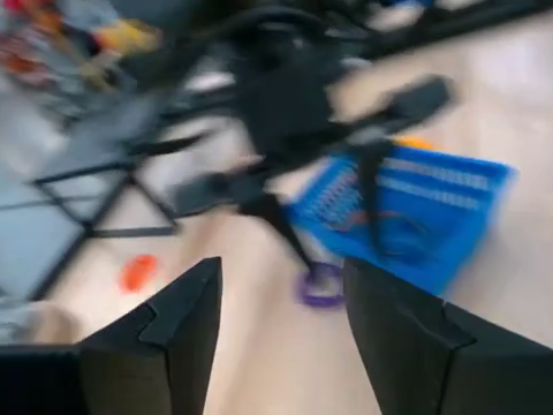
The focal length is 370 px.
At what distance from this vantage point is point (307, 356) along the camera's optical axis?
31.0cm

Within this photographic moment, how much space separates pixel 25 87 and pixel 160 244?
10.435 feet

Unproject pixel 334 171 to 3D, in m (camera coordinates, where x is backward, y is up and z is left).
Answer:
(-0.365, 0.035, -0.055)

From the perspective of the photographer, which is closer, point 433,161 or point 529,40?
point 433,161

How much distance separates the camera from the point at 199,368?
0.079 metres

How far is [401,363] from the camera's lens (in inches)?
2.96

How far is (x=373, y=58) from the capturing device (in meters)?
0.606

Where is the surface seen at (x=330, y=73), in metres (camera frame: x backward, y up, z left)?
(-0.199, 0.071, -0.028)

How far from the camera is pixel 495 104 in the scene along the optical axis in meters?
0.433

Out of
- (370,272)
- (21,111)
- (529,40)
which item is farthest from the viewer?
(21,111)

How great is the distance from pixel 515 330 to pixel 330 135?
0.186m

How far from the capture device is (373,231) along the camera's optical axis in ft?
0.783

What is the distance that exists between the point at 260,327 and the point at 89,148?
1.166 ft

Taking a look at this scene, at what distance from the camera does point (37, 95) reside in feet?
9.522

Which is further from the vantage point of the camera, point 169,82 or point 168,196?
point 169,82

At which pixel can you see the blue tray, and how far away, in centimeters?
(421,213), 36.2 centimeters

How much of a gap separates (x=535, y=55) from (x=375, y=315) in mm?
515

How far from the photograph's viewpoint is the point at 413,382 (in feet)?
0.234
